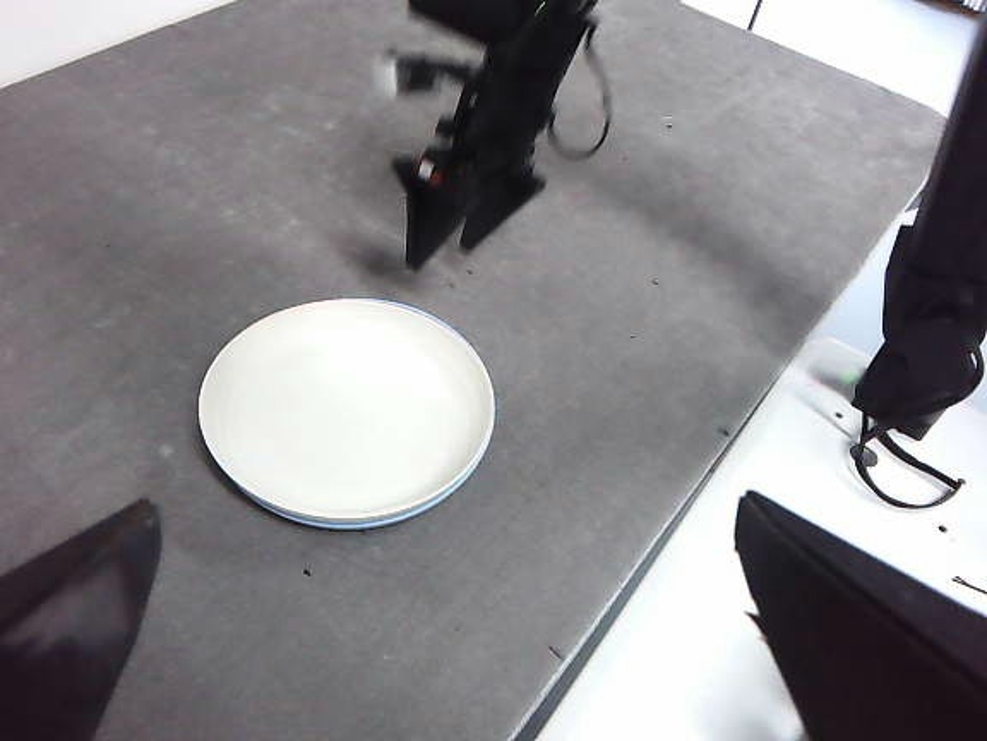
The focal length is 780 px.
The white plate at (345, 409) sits 57.1 cm from the camera.
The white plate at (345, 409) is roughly 21.1 cm across.
